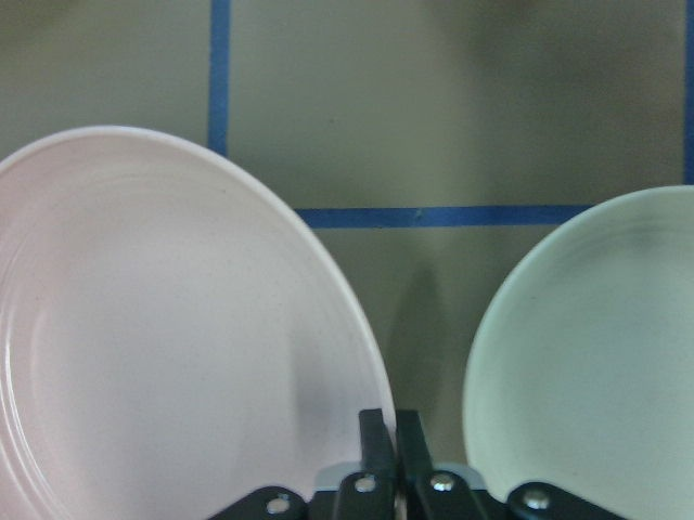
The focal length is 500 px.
Using depth, how far is the point at <567, 379> from the cream-white plate at <586, 356>?
=> 1.4cm
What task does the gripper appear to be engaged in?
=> The gripper appears to be grasping, or preparing to grasp, the rim of the pale pink dish.
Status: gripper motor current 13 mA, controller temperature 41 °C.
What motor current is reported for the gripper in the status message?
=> The reported gripper motor current is 13 mA.
The pink plate at <163, 346> vs the cream-white plate at <586, 356>: is the first one farther from the camera? Return a boolean.
=> false
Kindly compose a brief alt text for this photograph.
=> A black gripper is positioned at the rim of a pale pink dish, with a pale green dish nearby.
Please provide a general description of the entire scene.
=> Two shallow, round dishes, one pale pink on the left and one pale green on the right, rest on a dull greyish surface marked with blue lines. A black gripper with visible screws extends from the bottom edge, with its fingers at the rim of the pink dish.
In this picture, how far from the camera is the point at <350, 464>?
=> 13.1cm
